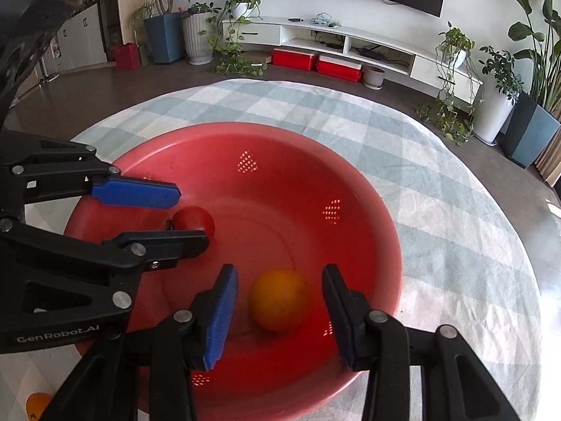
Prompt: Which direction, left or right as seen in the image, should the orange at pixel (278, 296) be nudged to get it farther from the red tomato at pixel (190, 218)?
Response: right

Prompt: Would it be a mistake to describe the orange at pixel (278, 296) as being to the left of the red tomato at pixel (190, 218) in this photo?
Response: yes

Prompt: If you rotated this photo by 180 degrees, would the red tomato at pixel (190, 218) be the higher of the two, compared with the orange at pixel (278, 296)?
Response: no

